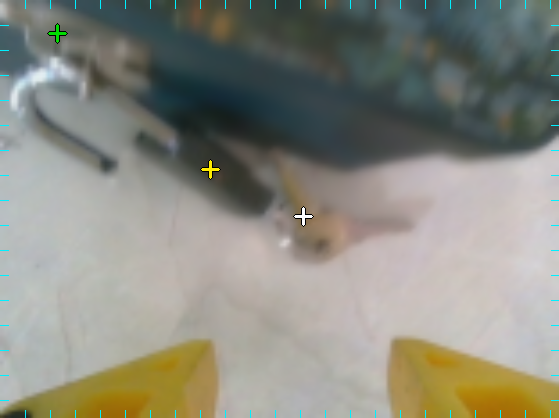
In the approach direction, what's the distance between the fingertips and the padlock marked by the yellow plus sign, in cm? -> 2.8 centimetres
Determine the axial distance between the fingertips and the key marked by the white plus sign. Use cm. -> 5.7 centimetres
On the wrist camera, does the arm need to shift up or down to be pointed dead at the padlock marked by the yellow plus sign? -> Up
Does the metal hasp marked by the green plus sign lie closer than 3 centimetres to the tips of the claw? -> No
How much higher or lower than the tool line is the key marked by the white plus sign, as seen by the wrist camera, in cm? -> Up 0.4 centimetres
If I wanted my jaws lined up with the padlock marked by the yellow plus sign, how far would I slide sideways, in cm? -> Left 2.1 centimetres
